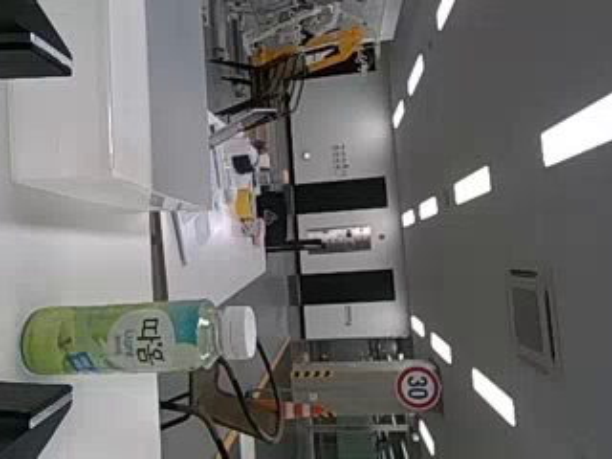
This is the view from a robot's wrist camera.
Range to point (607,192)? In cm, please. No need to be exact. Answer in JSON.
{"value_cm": 272}
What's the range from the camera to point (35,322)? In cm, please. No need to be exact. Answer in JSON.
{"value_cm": 31}
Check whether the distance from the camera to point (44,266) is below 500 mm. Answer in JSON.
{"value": true}
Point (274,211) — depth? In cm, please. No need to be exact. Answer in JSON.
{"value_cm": 193}
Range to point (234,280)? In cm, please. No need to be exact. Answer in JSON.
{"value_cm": 140}
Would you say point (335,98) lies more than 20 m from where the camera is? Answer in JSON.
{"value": false}
